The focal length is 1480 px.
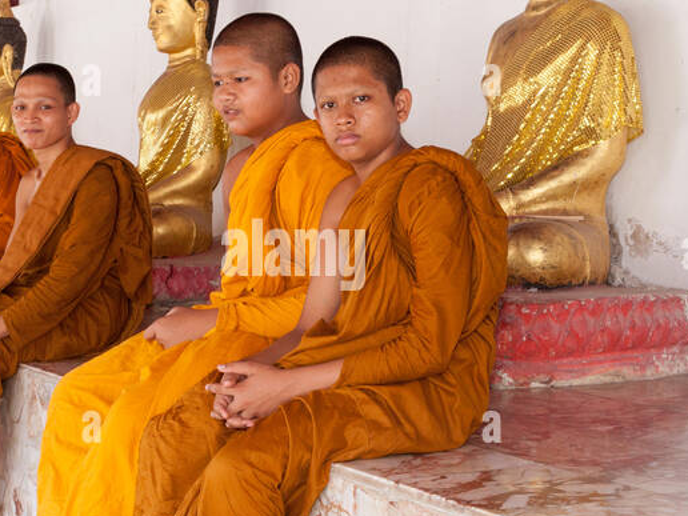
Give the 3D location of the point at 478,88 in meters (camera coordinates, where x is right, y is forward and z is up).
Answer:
(0.43, 4.75, 0.54)

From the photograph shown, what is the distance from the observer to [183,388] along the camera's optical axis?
274cm

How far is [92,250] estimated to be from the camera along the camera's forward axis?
3631 mm

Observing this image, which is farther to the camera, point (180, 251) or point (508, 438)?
point (180, 251)

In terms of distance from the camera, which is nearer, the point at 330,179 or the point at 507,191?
the point at 330,179

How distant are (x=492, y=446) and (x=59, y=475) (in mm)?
907

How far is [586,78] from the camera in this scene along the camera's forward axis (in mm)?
3923

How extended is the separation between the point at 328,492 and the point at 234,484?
212 mm

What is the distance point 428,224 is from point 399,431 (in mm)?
353

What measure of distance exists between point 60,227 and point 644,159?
166 centimetres

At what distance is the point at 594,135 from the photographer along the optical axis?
3.93 metres

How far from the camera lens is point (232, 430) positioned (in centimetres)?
246

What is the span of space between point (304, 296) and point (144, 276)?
1.18m

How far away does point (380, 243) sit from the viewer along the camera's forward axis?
2.55 meters

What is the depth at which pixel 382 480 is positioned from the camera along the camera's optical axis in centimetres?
231

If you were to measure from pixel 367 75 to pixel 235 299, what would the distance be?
20.0 inches

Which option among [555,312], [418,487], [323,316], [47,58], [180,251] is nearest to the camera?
[418,487]

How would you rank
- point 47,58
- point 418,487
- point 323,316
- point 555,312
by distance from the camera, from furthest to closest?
point 47,58 → point 555,312 → point 323,316 → point 418,487

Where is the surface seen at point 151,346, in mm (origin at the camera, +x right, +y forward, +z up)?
(-404, 3077, -185)

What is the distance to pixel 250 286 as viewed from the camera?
2876mm

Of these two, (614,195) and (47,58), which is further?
(47,58)

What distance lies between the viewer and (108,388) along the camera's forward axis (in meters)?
3.02

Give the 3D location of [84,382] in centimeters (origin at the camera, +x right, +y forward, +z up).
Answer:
(-54, 302, -26)
